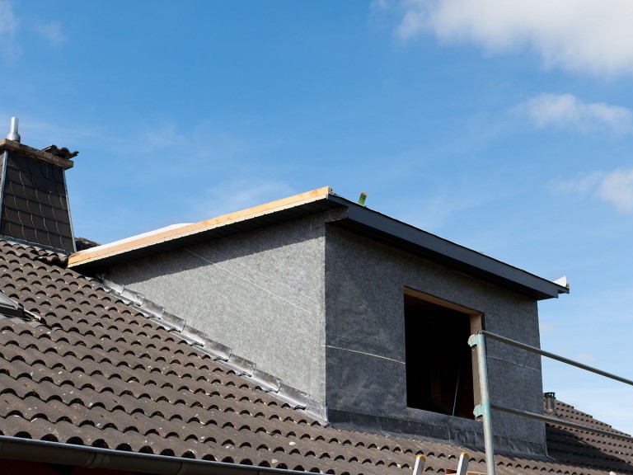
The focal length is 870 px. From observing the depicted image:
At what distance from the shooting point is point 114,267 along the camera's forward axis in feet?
34.8

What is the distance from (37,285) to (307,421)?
131 inches

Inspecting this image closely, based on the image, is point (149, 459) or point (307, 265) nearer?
point (149, 459)

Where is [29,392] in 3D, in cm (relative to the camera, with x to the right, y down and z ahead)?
(-195, 106, 589)

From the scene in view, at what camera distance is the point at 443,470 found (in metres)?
7.81

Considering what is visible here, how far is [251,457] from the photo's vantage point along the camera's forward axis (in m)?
6.28

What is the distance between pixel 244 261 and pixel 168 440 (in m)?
3.59

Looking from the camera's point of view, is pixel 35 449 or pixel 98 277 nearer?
pixel 35 449

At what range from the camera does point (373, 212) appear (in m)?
8.86

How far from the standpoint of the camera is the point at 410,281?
9587mm

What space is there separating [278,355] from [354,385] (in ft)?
2.72

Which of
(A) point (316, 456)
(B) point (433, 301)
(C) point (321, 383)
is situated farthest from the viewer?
(B) point (433, 301)

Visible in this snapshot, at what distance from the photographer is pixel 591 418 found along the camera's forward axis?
15395mm

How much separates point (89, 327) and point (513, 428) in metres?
5.17

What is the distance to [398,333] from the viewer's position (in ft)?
30.4

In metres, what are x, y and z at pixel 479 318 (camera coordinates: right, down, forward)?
(1.98, 0.99, 10.55)

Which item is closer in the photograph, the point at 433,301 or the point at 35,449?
the point at 35,449

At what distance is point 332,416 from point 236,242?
2352mm

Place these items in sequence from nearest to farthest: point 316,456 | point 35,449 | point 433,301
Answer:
1. point 35,449
2. point 316,456
3. point 433,301

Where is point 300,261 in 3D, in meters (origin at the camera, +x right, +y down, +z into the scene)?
(-0.17, 0.25, 8.91)

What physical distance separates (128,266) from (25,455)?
5.55m

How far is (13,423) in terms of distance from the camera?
17.2 ft

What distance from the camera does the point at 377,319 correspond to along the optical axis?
29.8ft
